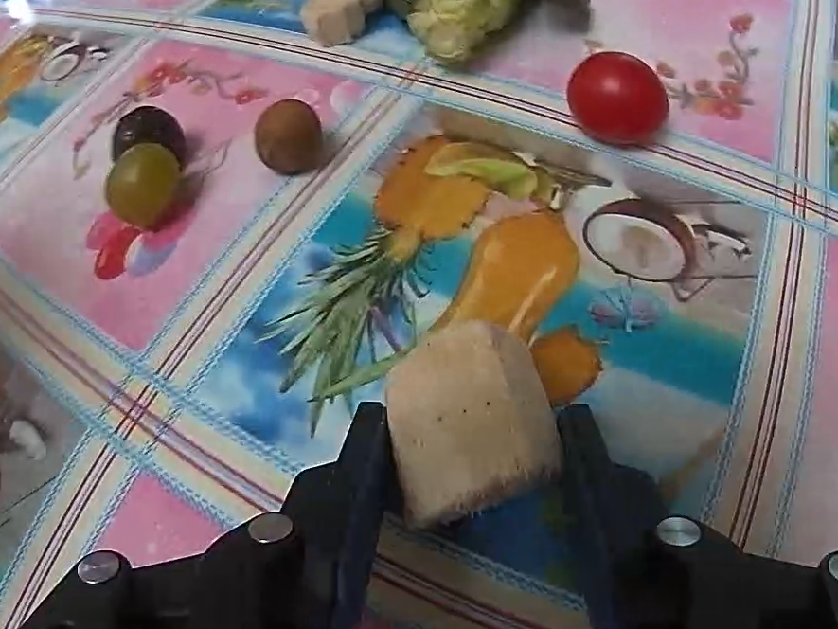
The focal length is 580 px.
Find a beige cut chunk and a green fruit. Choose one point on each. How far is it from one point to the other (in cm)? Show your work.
Beige cut chunk: pixel (469, 412), depth ≈ 10.5 cm
Green fruit: pixel (142, 181), depth ≈ 15.4 cm
Offset across the image ≈ 11.1 cm
Depth offset = 15.4 − 10.5 = 4.9 cm
Straight-line distance = √(offset across the image² + depth offset²) = √(11.1² + 4.9²) = 12.1 cm
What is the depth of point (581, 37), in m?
0.222
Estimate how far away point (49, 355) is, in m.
0.140
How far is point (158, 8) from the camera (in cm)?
26.0
